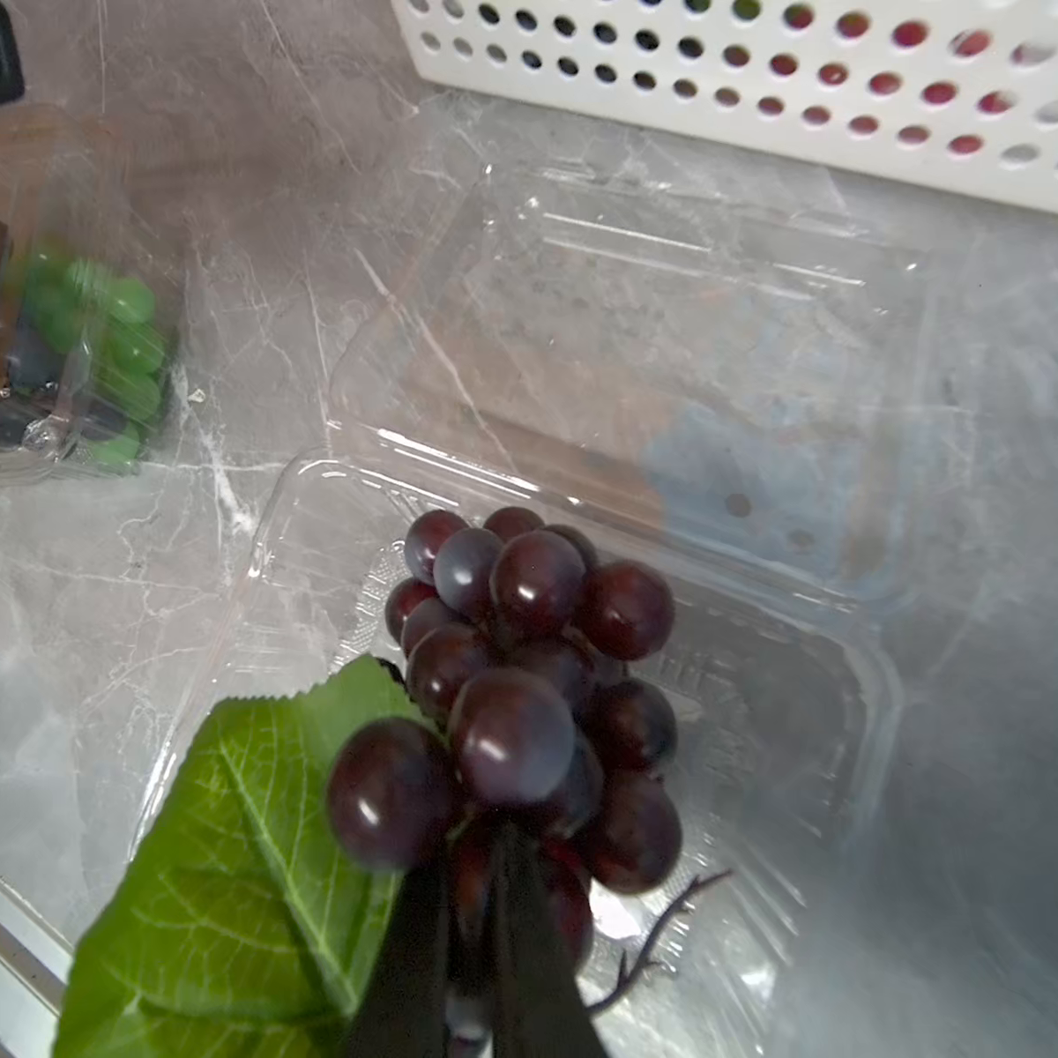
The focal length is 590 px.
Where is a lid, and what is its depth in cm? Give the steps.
Location: (644, 354)
Opposite edges: (396, 278), (925, 435)
Span in the image = sqrt((925 - 396)**2 + (435 - 278)**2) = 552 px
Real span ~ 20.3 cm
Depth = focal length * real span / span in the image = 590 * 20.3 / 552 = 21.7 cm
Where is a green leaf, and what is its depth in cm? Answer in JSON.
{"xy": [227, 953], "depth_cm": 8.1}
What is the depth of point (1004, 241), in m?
0.202
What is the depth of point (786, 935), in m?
0.178
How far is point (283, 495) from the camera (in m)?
0.244
